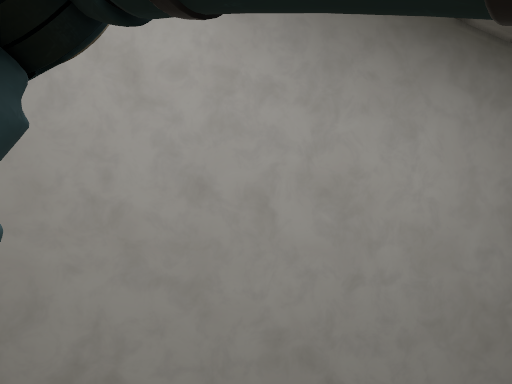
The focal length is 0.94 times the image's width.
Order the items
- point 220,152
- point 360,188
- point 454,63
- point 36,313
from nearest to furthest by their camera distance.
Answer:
1. point 36,313
2. point 220,152
3. point 360,188
4. point 454,63

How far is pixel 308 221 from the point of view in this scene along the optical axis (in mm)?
2462

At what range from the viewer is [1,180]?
2121mm

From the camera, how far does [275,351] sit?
2370 millimetres

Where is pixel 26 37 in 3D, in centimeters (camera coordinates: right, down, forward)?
(-13.3, -8.9, 27.8)

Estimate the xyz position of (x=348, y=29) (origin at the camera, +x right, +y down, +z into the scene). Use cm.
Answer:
(49.9, -87.6, 259.8)

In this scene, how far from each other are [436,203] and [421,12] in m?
2.678

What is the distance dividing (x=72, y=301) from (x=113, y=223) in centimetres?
38.7

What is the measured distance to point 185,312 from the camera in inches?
89.62

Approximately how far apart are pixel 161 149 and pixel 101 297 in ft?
2.414

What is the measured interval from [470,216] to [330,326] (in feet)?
3.350

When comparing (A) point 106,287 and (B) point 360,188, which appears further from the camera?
(B) point 360,188

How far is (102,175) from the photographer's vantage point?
2228mm

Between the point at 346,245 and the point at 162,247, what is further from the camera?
the point at 346,245

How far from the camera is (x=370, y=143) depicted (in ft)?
8.470

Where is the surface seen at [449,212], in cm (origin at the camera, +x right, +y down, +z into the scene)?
(107.3, 11.4, 267.2)

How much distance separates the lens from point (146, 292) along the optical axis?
2.239 meters

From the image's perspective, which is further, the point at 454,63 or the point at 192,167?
the point at 454,63

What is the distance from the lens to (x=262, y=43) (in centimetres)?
247.0

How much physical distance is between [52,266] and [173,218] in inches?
22.55

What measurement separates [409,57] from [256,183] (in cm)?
113.8

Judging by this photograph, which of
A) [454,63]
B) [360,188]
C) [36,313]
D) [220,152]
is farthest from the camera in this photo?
[454,63]

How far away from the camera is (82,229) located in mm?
2189
